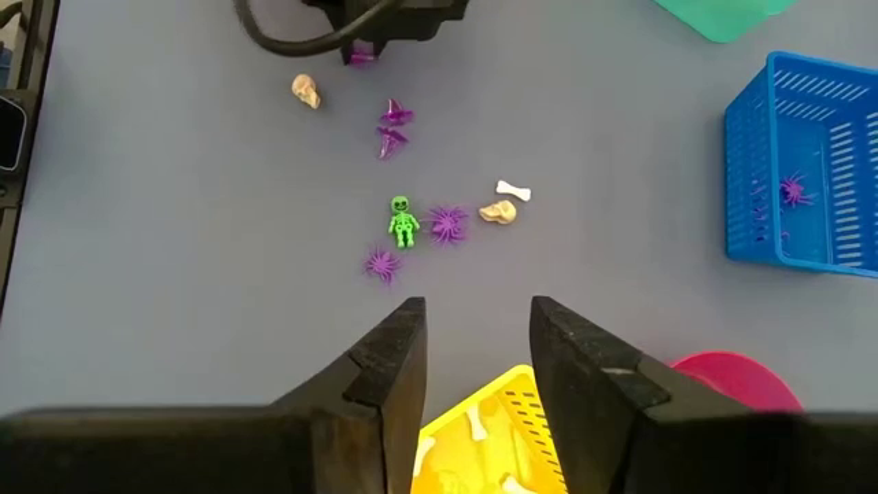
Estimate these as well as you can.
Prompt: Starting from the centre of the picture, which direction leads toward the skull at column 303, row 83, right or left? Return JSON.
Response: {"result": "left"}

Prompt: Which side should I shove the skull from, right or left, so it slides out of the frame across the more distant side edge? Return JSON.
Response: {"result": "left"}

